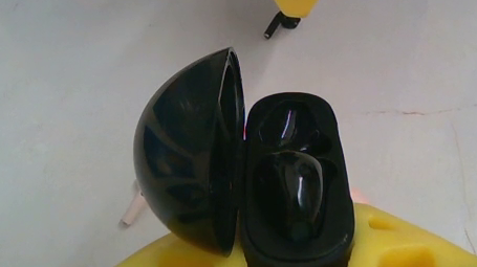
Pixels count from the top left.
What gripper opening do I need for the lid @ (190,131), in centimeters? Approximately 2.1 cm
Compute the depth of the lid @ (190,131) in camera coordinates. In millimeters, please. Approximately 72 mm
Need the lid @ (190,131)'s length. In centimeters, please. Approximately 3.3 cm
